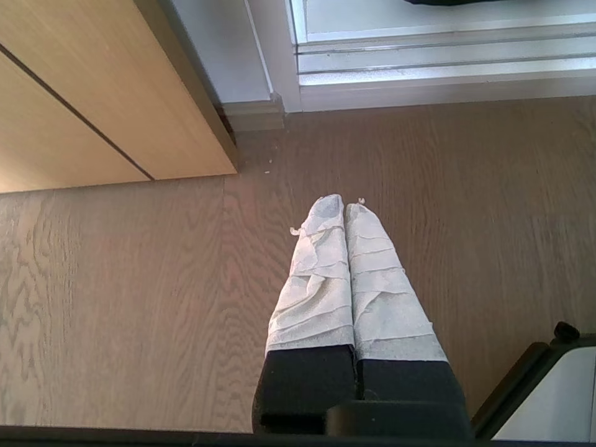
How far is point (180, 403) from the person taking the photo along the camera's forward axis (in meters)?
0.64

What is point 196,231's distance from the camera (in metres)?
0.71

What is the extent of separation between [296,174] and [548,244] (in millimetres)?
440

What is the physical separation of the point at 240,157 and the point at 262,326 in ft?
1.01

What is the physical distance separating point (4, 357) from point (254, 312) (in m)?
0.44

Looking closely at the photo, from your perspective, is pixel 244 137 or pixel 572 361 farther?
pixel 244 137

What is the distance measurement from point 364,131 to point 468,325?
1.242 ft

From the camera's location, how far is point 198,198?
73.2cm

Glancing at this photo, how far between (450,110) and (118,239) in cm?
64.6

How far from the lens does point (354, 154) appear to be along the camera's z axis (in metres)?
0.73

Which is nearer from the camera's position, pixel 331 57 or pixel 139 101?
pixel 139 101

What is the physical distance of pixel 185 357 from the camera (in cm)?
65.6

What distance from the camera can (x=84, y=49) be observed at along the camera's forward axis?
0.41 metres

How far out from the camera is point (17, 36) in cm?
39.6

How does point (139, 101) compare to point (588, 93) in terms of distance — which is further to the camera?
point (588, 93)

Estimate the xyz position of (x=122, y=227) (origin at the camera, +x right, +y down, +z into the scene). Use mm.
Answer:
(-315, 7, 728)

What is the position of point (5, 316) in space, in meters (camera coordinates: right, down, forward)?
(-0.512, 0.164, 0.704)

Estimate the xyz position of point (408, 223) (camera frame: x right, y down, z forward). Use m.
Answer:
(0.189, 0.001, 0.688)

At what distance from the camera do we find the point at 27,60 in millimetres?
427

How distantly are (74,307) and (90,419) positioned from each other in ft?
0.61

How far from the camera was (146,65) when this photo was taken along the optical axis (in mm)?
440
